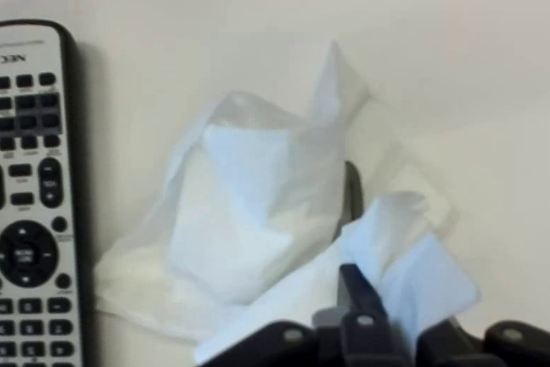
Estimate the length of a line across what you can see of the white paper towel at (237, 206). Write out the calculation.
Actual size ≈ 15.0 cm
Edge pixels: (95, 274), (395, 132)
Size in pixels = √((395 - 95)² + (274 - 132)²) = 332 px
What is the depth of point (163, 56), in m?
0.23
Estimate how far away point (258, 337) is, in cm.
12.0
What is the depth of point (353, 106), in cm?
22.2
